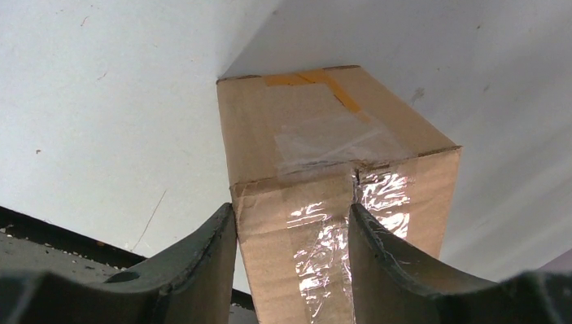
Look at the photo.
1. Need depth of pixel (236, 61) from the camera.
21.9 cm
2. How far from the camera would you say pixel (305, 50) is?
22.7 cm
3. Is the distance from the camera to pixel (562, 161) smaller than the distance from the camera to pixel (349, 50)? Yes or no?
No
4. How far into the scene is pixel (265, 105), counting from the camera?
19.1 cm
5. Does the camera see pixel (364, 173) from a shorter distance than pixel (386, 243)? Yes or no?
No
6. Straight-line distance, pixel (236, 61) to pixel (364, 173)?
12.2 cm
